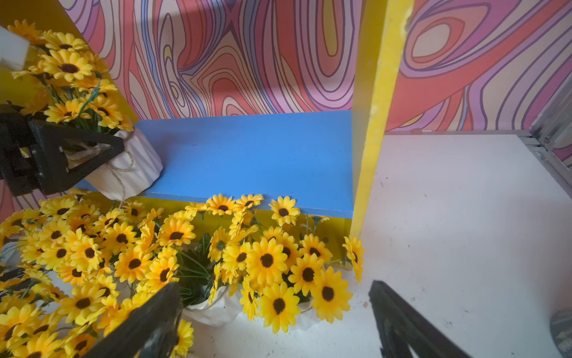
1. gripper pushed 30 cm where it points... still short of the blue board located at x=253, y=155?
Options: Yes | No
No
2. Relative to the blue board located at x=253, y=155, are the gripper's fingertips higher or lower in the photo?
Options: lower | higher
lower
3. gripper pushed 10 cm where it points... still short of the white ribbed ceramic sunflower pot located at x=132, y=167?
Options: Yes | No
Yes
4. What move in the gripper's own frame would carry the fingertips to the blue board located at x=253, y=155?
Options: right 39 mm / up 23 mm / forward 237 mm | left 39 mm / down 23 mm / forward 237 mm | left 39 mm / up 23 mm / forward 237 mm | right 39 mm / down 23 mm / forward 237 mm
left 39 mm / down 23 mm / forward 237 mm
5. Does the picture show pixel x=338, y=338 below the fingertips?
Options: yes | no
yes
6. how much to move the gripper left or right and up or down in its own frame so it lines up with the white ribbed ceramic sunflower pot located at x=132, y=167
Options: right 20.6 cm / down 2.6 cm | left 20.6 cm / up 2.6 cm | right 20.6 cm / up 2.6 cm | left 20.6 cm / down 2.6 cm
left 20.6 cm / down 2.6 cm
